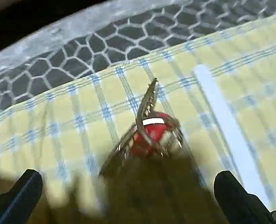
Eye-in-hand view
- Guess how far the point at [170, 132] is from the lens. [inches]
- 7.1 inches.
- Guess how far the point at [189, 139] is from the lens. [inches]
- 7.3 inches.
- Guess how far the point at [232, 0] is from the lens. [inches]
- 10.7 inches.
